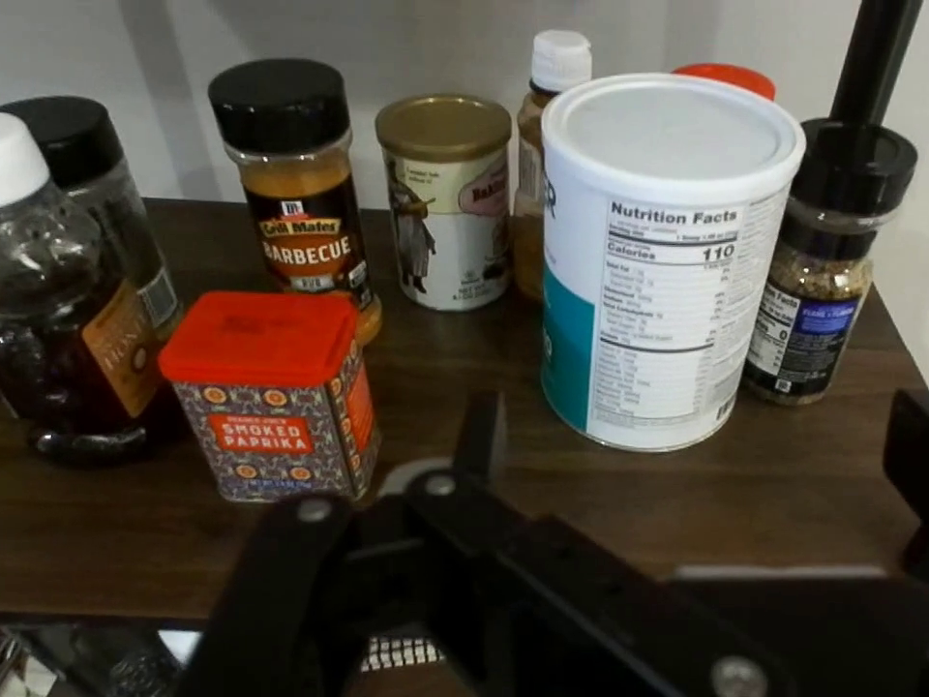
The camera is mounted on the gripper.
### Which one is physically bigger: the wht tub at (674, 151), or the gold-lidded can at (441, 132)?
The wht tub

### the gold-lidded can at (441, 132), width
Roughly 0.063 metres

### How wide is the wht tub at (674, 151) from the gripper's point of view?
Roughly 0.093 metres

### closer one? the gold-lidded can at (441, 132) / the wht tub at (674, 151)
The wht tub

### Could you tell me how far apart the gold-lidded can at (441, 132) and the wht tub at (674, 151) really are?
Roughly 0.143 metres

